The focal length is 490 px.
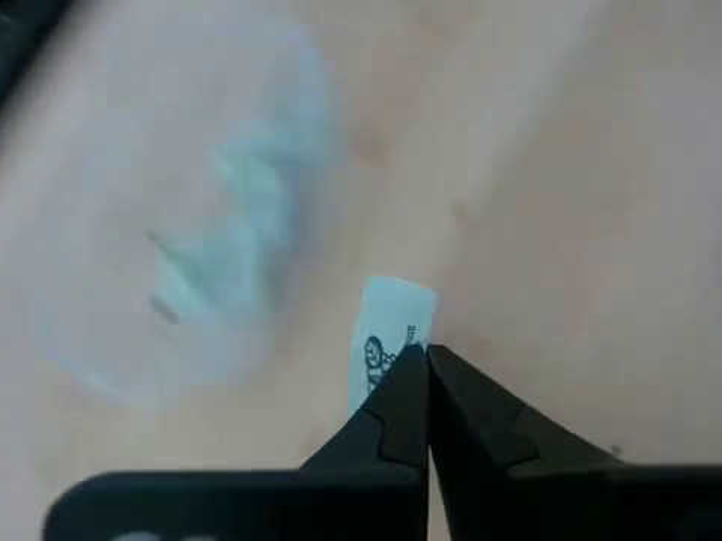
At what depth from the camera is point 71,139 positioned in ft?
0.890

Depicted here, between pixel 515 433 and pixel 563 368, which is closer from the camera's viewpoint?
pixel 515 433

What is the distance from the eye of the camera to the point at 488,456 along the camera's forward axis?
61mm

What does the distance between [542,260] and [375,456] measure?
11.4 centimetres

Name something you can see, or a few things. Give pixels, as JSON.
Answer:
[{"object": "Stevia sachet", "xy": [387, 344]}]

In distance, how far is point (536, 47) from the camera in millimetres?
175

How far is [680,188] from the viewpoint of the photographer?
14.4cm

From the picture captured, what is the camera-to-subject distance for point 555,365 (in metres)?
0.146

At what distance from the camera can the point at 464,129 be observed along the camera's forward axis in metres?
0.178

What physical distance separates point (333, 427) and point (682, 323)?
0.114 m

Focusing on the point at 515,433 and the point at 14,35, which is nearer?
the point at 515,433

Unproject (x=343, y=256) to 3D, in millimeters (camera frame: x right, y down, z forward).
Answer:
(-6, -5, 185)

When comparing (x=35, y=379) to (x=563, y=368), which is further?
(x=35, y=379)

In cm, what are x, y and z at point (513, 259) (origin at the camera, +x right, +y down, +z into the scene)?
(5.0, -0.4, 15.9)

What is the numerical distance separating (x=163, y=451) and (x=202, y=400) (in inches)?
1.05

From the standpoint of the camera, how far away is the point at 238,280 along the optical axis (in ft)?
0.660

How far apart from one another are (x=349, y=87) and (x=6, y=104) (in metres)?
0.239

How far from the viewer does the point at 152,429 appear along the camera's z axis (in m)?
0.201
